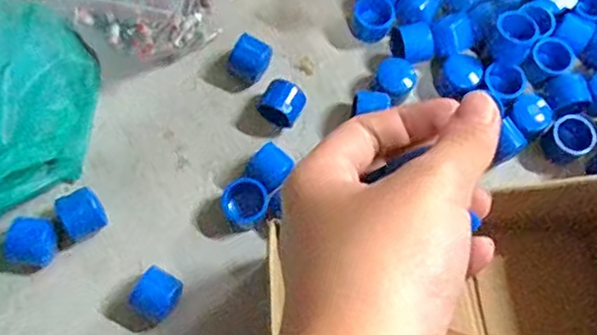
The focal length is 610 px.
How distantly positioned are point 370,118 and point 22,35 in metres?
0.383

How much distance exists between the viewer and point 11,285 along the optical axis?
49.9 cm

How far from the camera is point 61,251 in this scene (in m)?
0.499

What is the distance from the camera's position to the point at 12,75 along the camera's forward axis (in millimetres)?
490

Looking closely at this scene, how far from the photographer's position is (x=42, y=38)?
50.5 cm

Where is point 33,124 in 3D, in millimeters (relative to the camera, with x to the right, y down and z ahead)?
(-219, -36, 504)

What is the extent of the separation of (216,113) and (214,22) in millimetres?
91

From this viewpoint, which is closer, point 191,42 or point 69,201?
point 69,201

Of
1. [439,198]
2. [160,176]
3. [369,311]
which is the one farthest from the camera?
[160,176]

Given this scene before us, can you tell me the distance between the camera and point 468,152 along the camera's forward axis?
17.6cm

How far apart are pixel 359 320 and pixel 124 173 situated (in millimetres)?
439

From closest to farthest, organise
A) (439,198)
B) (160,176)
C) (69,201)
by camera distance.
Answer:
(439,198)
(69,201)
(160,176)

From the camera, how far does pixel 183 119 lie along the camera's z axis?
0.561m

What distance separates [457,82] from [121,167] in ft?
1.033

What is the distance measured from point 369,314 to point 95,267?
0.423 metres

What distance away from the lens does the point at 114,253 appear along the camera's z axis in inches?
20.36

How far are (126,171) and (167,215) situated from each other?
0.176 feet

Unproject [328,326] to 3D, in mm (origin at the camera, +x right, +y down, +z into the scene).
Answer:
(7, 35, 135)

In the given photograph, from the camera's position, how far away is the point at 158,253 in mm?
522

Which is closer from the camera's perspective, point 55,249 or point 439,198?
point 439,198

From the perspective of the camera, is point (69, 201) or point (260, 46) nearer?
point (69, 201)

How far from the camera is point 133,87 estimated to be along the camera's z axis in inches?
22.05

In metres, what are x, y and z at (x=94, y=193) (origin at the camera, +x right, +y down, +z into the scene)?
(-0.174, 0.022, 0.519)
